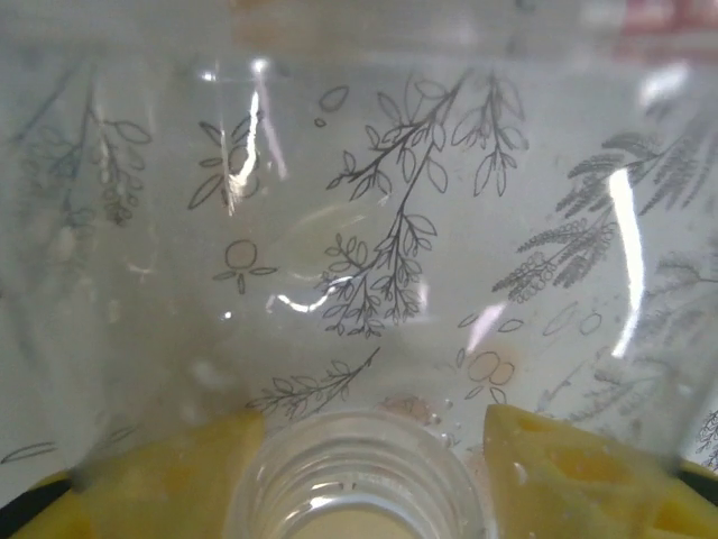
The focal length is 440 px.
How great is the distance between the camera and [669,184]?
103 mm

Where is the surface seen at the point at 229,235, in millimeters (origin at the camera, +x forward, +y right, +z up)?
(77, -24, 6)

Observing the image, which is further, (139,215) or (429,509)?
(429,509)

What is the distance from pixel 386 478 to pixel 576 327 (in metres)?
0.062

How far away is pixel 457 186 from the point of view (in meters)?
0.087

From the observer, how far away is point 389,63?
7.4 centimetres

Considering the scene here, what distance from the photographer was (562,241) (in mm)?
100

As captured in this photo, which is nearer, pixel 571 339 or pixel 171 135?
pixel 171 135

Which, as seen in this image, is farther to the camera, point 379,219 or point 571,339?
point 571,339

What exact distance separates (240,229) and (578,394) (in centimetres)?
10.3

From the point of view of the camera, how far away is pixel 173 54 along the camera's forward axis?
64 millimetres

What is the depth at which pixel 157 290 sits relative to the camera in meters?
0.077

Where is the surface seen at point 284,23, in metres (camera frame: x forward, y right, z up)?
(0.067, -0.012, 0.038)

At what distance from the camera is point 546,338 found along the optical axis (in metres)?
0.110

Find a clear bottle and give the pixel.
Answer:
(370, 225)

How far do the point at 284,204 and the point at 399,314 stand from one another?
35 mm

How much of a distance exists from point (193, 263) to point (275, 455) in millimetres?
49

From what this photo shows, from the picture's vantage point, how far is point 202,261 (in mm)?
78
